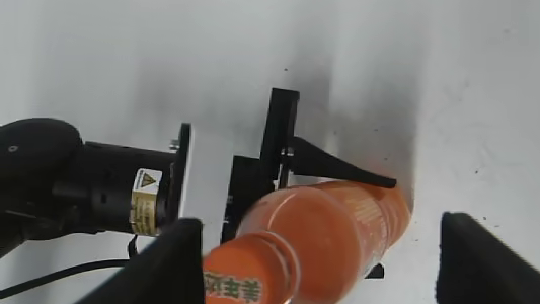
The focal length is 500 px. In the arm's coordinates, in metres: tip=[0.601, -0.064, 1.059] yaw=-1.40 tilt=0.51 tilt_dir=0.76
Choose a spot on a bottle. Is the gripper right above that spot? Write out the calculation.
Bottle: at (334, 230)
Where the gripper would land: (421, 180)
Gap right in the picture ~ -0.020 m
Gap up in the picture ~ -0.009 m
Picture right, in the arm's axes = (cos(yaw), sin(yaw)) = (cos(-1.40), sin(-1.40)) = (0.170, -0.985)
Picture up, in the arm's axes = (-sin(yaw), cos(yaw)) = (0.985, 0.170)
Move = gap right * picture right + gap up * picture up = -0.020 * (0.170, -0.985) + (-0.009) * (0.985, 0.170) = (-0.012, 0.018) m
Target = tip + move = (0.601, -0.064) + (-0.012, 0.018) = (0.589, -0.046) m
Distance to move = sqrt((-0.012)**2 + 0.018**2) = 0.022 m
Lined up (within 0.02 m)? 0.022 >= 0.02, so no
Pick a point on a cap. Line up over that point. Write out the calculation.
Cap: at (241, 284)
Where the gripper would land: (421, 180)
Gap right in the picture ~ -0.039 m
Gap up in the picture ~ -0.020 m
Picture right, in the arm's axes = (cos(yaw), sin(yaw)) = (cos(-1.40), sin(-1.40)) = (0.170, -0.985)
Picture up, in the arm's axes = (-sin(yaw), cos(yaw)) = (0.985, 0.170)
Move = gap right * picture right + gap up * picture up = -0.039 * (0.170, -0.985) + (-0.020) * (0.985, 0.170) = (-0.026, 0.035) m
Target = tip + move = (0.601, -0.064) + (-0.026, 0.035) = (0.575, -0.029) m
Distance to move = sqrt((-0.026)**2 + 0.035**2) = 0.044 m
Already lined up (within 0.02 m)? 0.044 >= 0.02, so no
